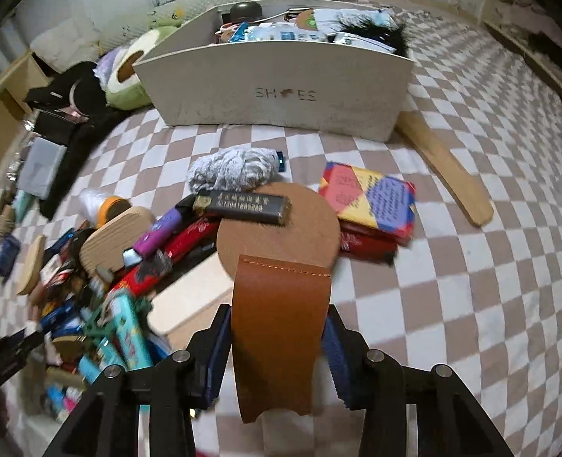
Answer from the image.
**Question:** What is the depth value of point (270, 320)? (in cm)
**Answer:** approximately 9.9 centimeters

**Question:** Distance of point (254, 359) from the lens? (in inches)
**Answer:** approximately 4.0 inches

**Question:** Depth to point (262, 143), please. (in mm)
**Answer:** approximately 257 millimeters

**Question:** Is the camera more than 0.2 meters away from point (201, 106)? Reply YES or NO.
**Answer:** YES

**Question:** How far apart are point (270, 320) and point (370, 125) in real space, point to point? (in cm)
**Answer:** approximately 22.9 centimeters

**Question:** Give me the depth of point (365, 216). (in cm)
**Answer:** approximately 18.5 centimeters

